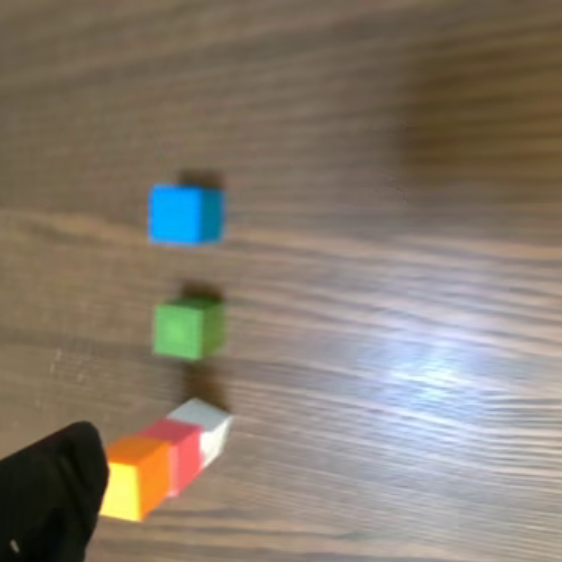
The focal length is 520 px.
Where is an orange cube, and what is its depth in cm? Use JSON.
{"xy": [137, 453], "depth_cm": 24.1}
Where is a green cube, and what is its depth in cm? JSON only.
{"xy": [186, 318], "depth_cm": 27.5}
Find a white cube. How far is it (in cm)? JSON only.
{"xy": [196, 413], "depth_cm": 29.1}
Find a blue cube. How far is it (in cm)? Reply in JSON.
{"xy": [186, 207], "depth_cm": 26.8}
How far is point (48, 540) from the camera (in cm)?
8.8
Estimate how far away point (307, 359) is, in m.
0.283
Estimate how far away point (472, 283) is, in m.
0.262
